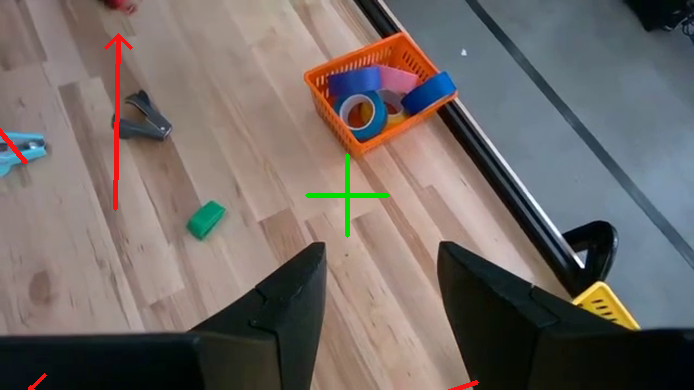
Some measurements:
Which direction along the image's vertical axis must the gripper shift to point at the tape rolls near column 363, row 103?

Up from the camera's view.

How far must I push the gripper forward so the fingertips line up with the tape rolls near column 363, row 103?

Around 31.4 centimeters forward.

